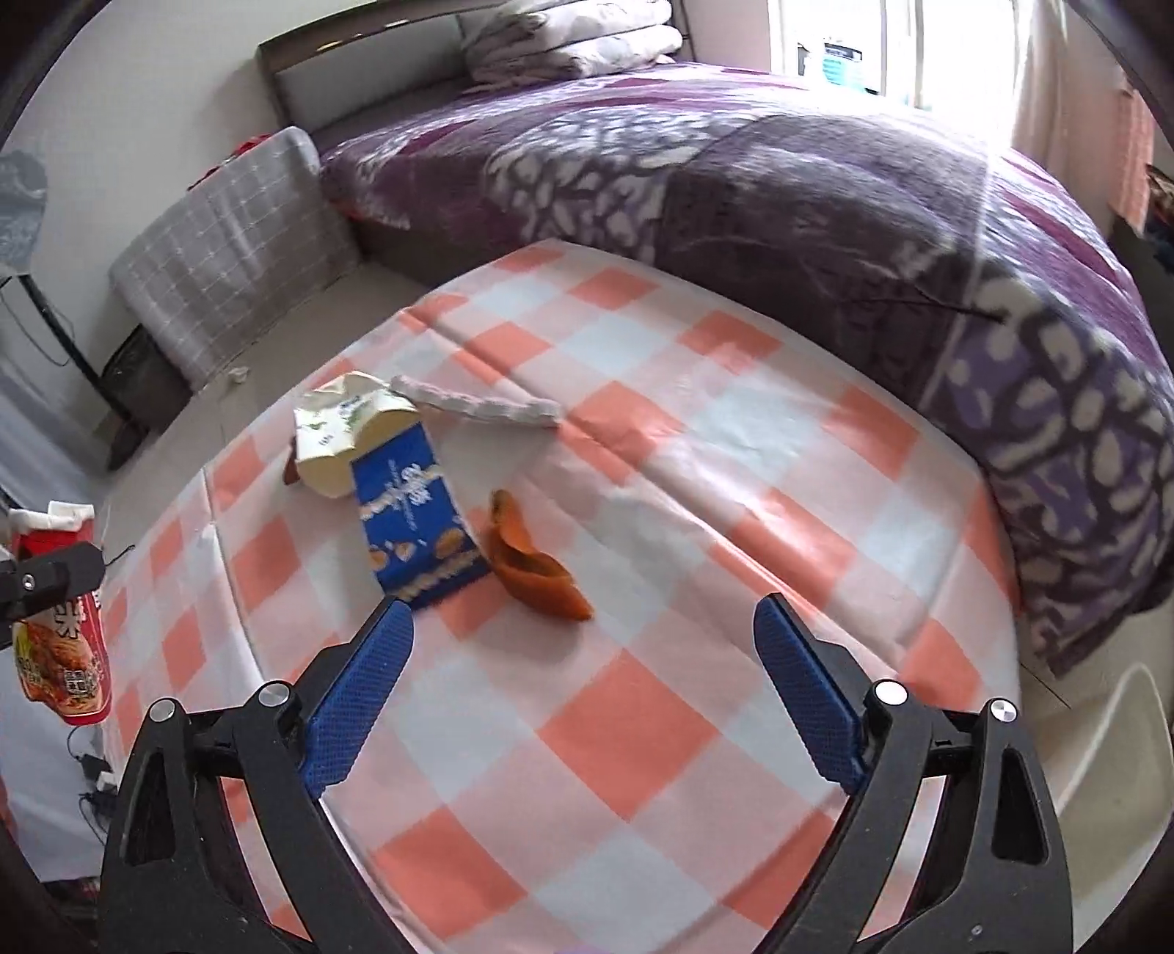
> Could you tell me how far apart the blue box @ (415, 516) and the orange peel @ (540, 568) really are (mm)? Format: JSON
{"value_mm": 73}
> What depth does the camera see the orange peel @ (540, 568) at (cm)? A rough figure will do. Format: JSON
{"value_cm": 20}
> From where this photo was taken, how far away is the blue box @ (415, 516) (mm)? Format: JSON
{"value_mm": 221}
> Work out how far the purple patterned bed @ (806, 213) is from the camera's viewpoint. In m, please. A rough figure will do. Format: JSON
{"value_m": 0.26}
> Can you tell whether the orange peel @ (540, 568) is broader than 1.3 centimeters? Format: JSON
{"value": true}
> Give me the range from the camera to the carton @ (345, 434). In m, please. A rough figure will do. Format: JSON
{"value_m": 0.26}
